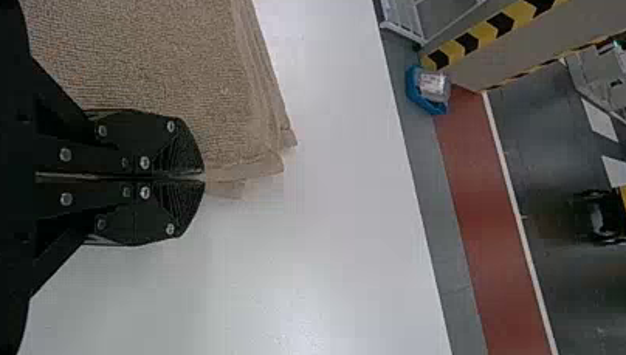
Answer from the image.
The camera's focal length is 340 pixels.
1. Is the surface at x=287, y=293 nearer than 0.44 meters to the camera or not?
Yes
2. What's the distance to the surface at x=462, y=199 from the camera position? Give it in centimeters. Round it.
204 centimeters
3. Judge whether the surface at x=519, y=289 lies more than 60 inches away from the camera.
Yes
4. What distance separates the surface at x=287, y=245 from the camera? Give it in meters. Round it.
0.25 meters
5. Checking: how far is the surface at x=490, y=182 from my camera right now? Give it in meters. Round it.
2.36 meters
